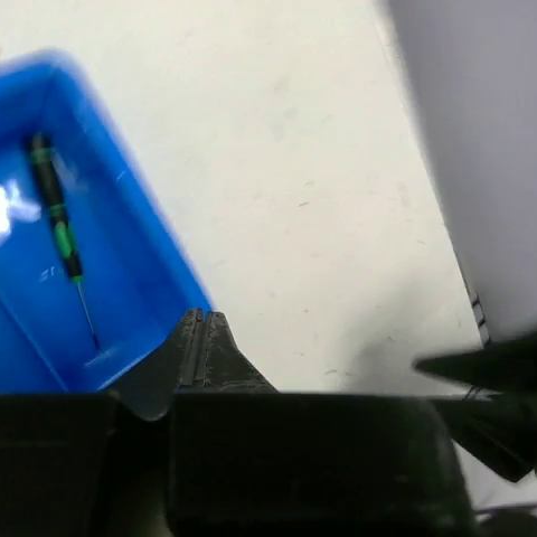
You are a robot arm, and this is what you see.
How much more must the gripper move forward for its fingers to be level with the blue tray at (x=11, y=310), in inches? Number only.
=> 3.2
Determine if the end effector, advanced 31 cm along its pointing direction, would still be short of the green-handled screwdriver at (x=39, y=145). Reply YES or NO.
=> NO
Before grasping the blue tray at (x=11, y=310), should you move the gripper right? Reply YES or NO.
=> NO
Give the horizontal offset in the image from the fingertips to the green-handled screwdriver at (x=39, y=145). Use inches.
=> left 4.6
